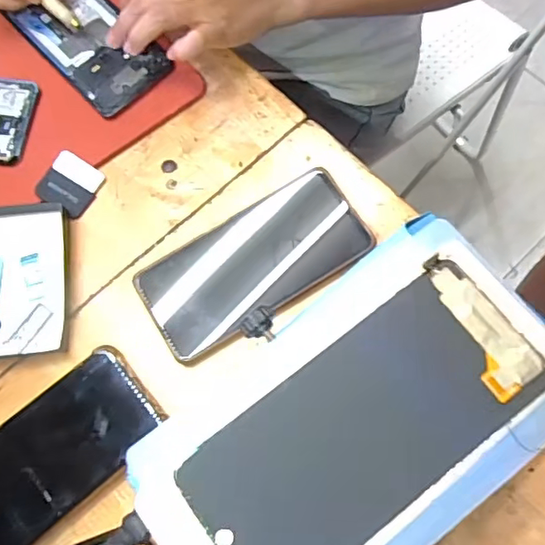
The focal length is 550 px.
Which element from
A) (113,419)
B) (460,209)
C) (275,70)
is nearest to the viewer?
(113,419)

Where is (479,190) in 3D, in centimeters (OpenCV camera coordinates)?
(43.8, -17.4, 115.3)

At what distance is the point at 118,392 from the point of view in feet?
1.207

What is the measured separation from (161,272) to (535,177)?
100.7 centimetres

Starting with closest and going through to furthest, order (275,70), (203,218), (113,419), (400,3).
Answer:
(113,419), (203,218), (400,3), (275,70)

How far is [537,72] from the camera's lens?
3.978 feet

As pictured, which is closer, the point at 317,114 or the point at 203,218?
the point at 203,218

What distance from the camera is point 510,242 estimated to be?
1.133m

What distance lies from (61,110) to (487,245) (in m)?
0.938

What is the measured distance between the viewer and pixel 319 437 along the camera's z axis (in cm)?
24.0

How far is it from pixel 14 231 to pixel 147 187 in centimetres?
10.1

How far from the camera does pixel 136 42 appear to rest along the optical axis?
0.403 metres

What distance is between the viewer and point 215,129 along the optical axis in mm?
435

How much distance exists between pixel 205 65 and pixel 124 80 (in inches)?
2.71

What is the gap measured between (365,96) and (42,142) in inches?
13.92

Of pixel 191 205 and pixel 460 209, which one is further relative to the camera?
pixel 460 209

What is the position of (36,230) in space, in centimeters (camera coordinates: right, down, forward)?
(-17.4, -3.1, 40.2)

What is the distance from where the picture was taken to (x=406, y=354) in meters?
0.248

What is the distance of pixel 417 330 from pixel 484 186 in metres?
1.002

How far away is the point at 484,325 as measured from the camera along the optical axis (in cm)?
24.8

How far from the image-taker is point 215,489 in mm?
233

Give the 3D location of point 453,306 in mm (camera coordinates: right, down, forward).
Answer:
(83, 16, 252)

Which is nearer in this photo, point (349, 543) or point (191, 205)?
point (349, 543)
